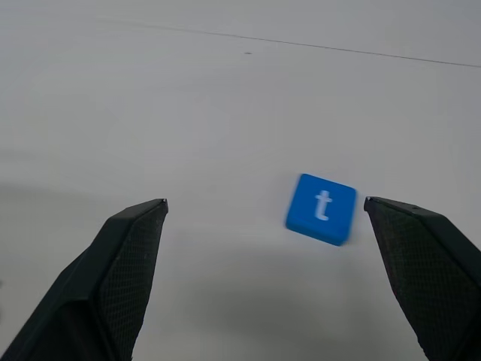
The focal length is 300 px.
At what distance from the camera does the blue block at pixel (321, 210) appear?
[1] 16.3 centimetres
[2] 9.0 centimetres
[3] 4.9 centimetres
1

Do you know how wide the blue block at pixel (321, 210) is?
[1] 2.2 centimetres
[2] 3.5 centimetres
2

